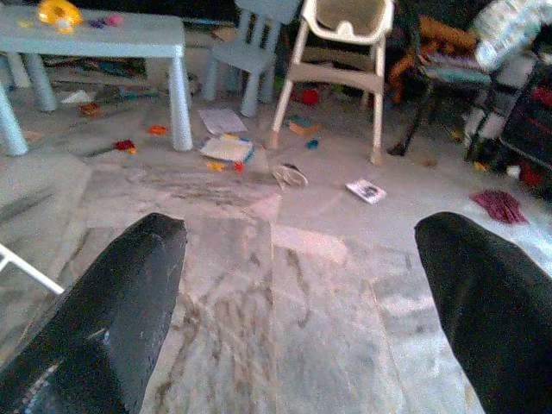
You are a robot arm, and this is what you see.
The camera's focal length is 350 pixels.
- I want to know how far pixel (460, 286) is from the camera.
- Roughly 3 inches from the viewpoint.
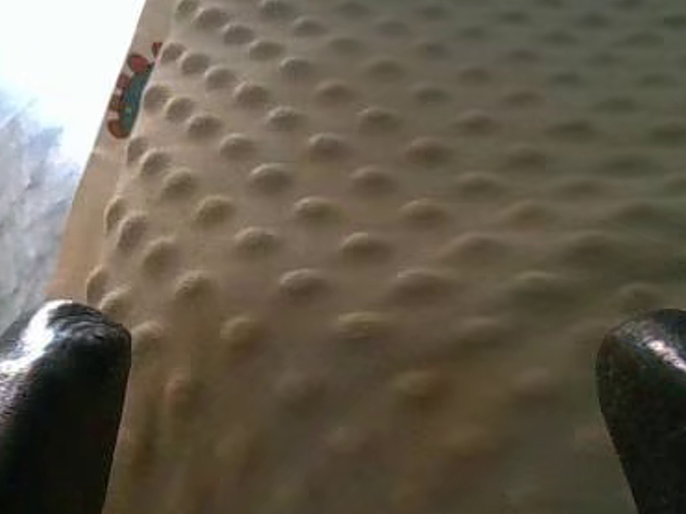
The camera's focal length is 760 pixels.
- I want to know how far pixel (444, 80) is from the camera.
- Roughly 9 inches from the viewpoint.
